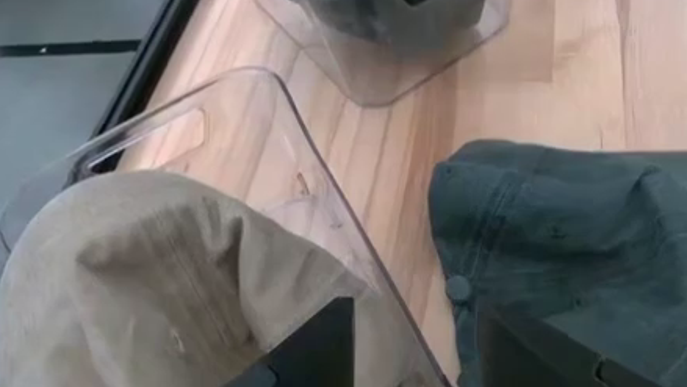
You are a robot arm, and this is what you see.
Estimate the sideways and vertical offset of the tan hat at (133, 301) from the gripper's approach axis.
To line the gripper up with the tan hat at (133, 301) in its own frame, it should move 9 centimeters left and 3 centimeters down.
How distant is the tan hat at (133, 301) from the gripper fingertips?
Measured at the fingertips, my distance to the tan hat at (133, 301) is 12 centimeters.
